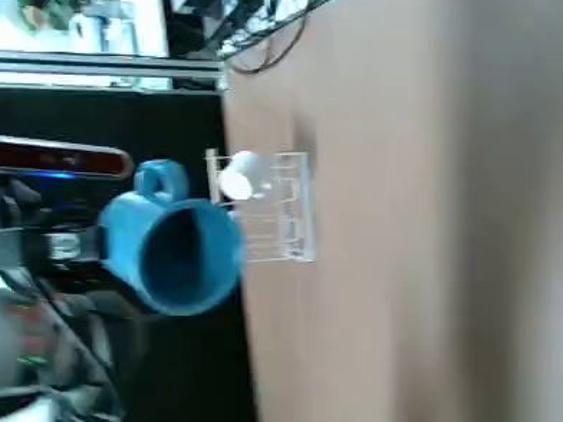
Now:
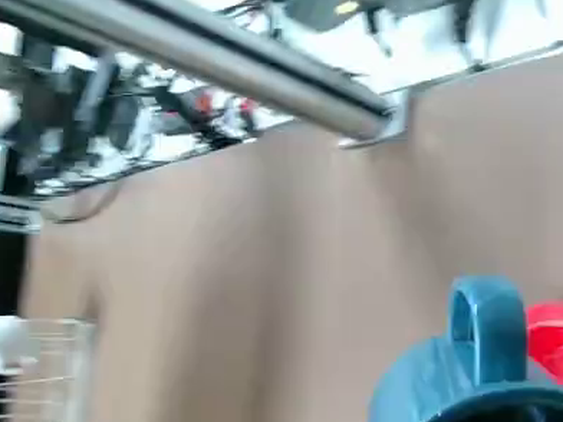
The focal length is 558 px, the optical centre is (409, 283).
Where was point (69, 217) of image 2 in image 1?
[259, 66]
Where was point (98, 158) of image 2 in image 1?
[277, 2]
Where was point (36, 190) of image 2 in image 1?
[222, 49]
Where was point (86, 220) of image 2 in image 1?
[276, 65]
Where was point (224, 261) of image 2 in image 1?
[434, 58]
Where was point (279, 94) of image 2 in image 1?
out of view
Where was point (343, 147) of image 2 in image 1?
out of view
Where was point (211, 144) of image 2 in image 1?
out of view
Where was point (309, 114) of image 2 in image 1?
out of view
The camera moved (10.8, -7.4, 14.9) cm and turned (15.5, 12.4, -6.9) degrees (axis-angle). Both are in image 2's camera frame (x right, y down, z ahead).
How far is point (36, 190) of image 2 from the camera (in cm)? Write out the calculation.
Match in image 1: (222, 49)
Lens distortion: small
Corrected for the turn = (222, 49) rotated by (-15.5, -12.4, 6.9) degrees = (119, 171)
Disparity in x = 119 - 36 = 83 px
Pixels from centre = 119 - 409 = -290 px
Depth = (focal length × move right - pixels from centre × move ahead) / disparity = (558 × 10.8 - (-290) × 14.9) / 83 = (6026.4 - (-4321)) / 83 = 10347.4 / 83 = 124.7 cm
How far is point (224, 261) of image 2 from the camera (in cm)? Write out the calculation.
Match in image 1: (434, 58)
Lens distortion: small
Corrected for the turn = (434, 58) rotated by (-15.5, -12.4, 6.9) degrees = (331, 216)
Disparity in x = 331 - 224 = 107 px
Pixels from centre = 331 - 409 = -78 px
Depth = (focal length × move right - pixels from centre × move ahead) / disparity = (558 × 10.8 - (-78) × 14.9) / 107 = (6026.4 - (-1162.2)) / 107 = 7188.6 / 107 = 67.2 cm
